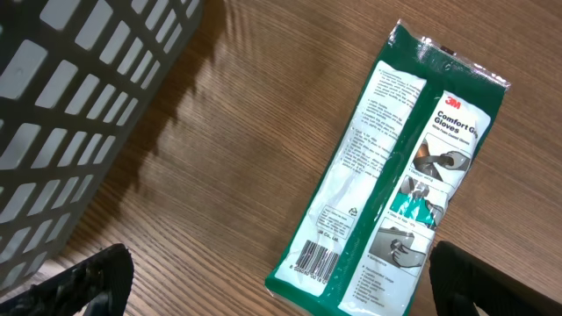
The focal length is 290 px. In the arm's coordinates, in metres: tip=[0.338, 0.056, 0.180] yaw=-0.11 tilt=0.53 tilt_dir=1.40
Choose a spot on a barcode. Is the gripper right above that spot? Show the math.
Barcode: pixel (317, 262)
Where the gripper would land: (274, 206)
Gap right in the image ≈ 0.041 m
Gap up in the image ≈ -0.050 m
Image right, in the arm's axes = (cos(yaw), sin(yaw)) = (cos(-0.11), sin(-0.11)) = (0.994, -0.110)
Image up, in the arm's axes = (-sin(yaw), cos(yaw)) = (0.110, 0.994)
Move = gap right × image right + gap up × image up = 0.041 × (0.994, -0.110) + (-0.050) × (0.110, 0.994) = (0.035, -0.054) m
Target = tip + move = (0.338, 0.056) + (0.035, -0.054) = (0.373, 0.002) m
Length of the move = √(0.035² + (-0.054)²) = 0.064 m
Lined up (within 0.02 m)? 0.064 ≥ 0.02, so no
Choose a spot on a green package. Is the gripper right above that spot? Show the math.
Green package: pixel (346, 272)
Where the gripper would land: (274, 206)
Gap right in the image ≈ 0.068 m
Gap up in the image ≈ -0.060 m
Image right, in the arm's axes = (cos(yaw), sin(yaw)) = (cos(-0.11), sin(-0.11)) = (0.994, -0.110)
Image up, in the arm's axes = (-sin(yaw), cos(yaw)) = (0.110, 0.994)
Move = gap right × image right + gap up × image up = 0.068 × (0.994, -0.110) + (-0.060) × (0.110, 0.994) = (0.061, -0.067) m
Target = tip + move = (0.338, 0.056) + (0.061, -0.067) = (0.399, -0.011) m
Length of the move = √(0.061² + (-0.067)²) = 0.091 m
Lined up (within 0.02 m)? 0.091 ≥ 0.02, so no
